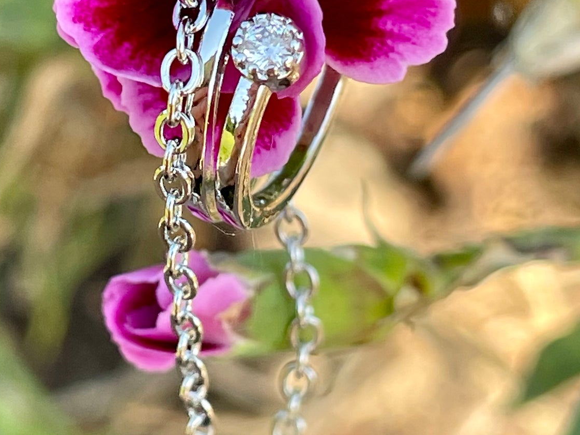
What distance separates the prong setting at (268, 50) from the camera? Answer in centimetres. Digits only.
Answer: 6.5
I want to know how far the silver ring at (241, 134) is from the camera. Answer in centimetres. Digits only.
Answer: 6.8
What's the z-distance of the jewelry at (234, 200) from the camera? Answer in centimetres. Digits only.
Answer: 7.0
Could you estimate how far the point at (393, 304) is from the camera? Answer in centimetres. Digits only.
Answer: 8.9
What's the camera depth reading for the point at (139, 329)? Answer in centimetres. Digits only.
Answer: 7.7
